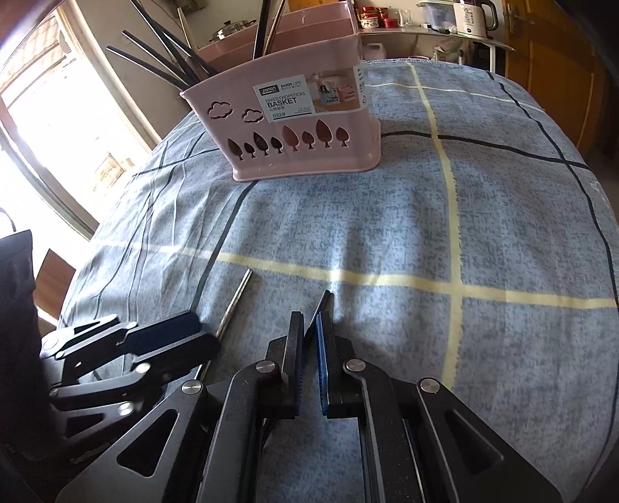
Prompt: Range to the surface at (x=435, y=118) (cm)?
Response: I'd estimate 19.5 cm.

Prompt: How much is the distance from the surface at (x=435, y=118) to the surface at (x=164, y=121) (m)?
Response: Best guess: 1.517 m.

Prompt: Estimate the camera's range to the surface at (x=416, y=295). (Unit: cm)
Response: The camera is 11.8 cm from the surface at (x=416, y=295).

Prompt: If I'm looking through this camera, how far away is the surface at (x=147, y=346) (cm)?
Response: Close to 12.2 cm.

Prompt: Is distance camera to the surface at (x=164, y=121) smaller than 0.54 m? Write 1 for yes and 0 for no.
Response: 0

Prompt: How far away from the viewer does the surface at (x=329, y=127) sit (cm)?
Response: 15.9 cm.

